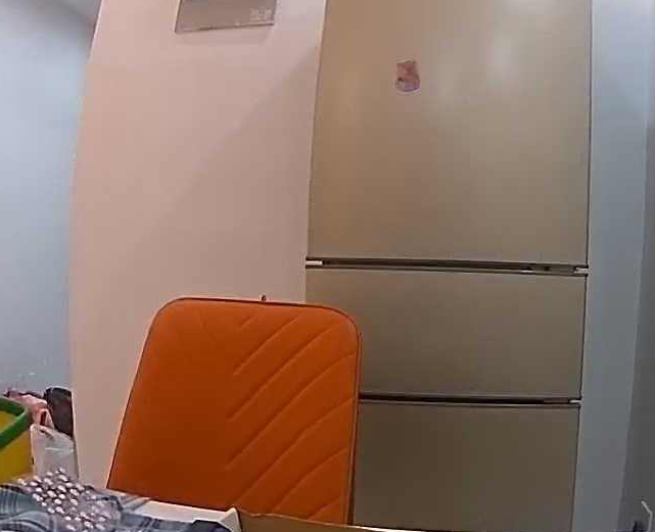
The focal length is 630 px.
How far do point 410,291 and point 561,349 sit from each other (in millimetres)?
293

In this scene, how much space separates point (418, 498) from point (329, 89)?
30.91 inches

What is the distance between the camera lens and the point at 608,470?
1.519 metres

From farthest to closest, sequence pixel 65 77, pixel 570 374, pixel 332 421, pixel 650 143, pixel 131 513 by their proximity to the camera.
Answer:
pixel 65 77 → pixel 650 143 → pixel 570 374 → pixel 332 421 → pixel 131 513

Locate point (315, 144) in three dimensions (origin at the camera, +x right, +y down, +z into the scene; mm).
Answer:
(-29, -225, 1162)

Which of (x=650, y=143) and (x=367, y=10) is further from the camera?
(x=650, y=143)

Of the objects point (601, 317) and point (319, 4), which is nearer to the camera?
point (601, 317)

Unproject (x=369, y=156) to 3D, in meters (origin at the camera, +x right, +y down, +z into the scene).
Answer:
(0.071, -0.199, 1.138)

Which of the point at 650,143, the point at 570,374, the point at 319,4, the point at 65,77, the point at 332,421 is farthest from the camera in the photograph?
the point at 65,77

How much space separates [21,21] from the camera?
301.3 centimetres

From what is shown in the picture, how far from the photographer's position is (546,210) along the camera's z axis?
1.067m

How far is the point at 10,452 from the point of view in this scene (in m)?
0.485

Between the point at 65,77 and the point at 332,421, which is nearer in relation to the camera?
the point at 332,421

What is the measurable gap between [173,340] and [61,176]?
3.032 m

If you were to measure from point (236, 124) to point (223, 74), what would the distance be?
0.532 ft

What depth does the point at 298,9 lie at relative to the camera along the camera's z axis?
5.582 ft

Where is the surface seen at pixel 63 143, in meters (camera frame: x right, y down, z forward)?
(-1.592, -0.738, 3.449)

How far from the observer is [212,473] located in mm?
768

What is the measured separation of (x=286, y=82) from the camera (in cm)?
170.4

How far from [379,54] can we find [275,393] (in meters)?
0.689

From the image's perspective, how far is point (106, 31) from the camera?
184.9 cm

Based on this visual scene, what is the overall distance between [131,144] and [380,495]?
4.136 feet

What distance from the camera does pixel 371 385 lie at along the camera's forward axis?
1.131m
